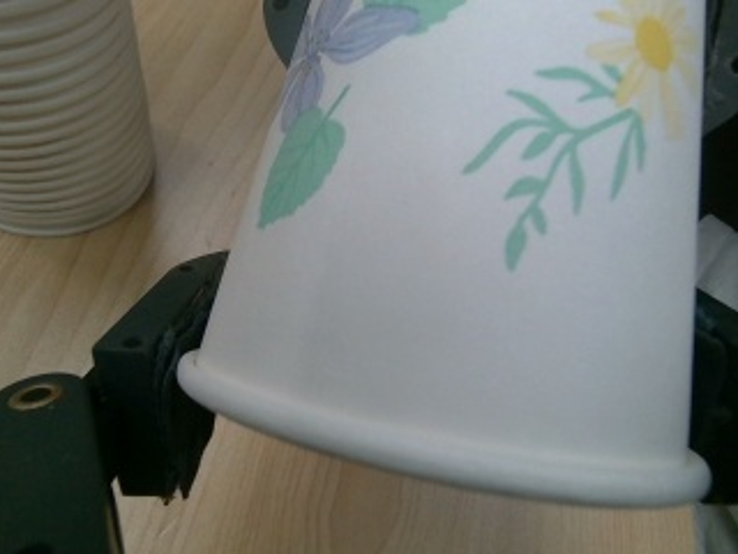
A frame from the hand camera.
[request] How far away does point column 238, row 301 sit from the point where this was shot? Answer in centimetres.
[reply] 6.6 cm
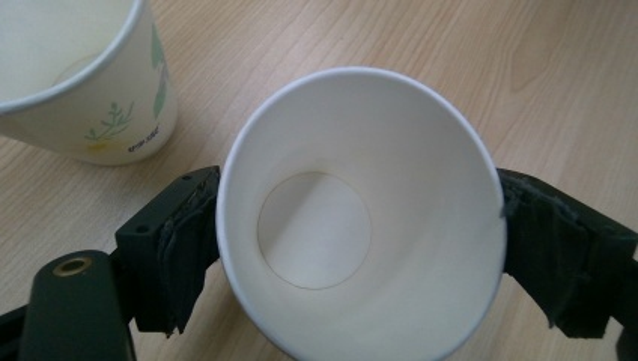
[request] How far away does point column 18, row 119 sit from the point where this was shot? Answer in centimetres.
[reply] 7.3 cm
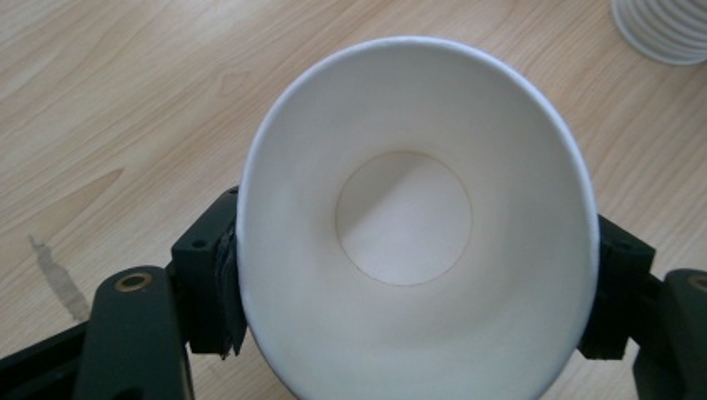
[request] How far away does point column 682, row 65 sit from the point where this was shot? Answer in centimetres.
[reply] 21.8 cm
